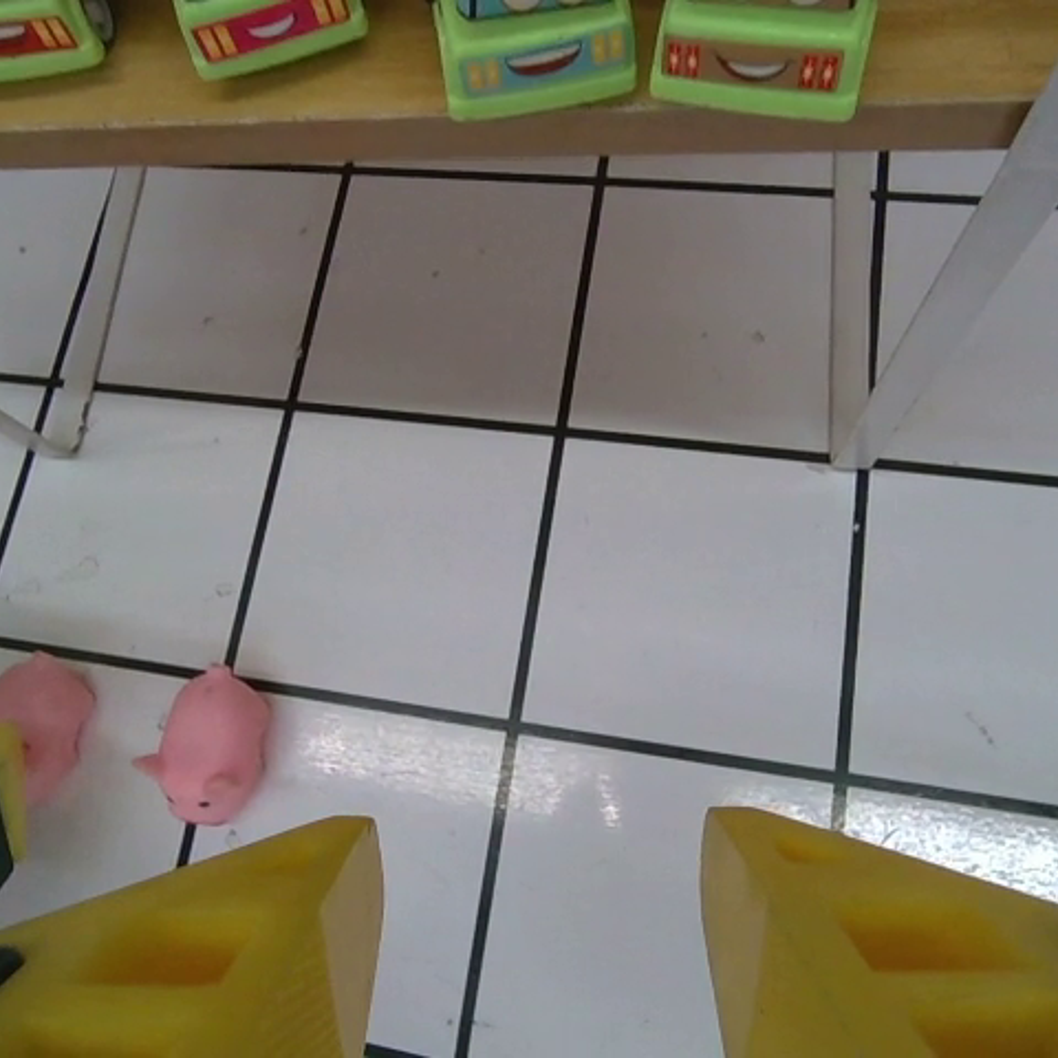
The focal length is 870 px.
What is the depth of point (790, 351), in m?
0.295
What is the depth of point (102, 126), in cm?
15.4
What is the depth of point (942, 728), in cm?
25.8
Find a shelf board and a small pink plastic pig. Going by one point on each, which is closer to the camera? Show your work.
Shelf board: pixel (957, 67), depth ≈ 12.9 cm
Small pink plastic pig: pixel (208, 761), depth ≈ 26.2 cm
Compare the depths: 12.9 < 26.2
Answer: shelf board
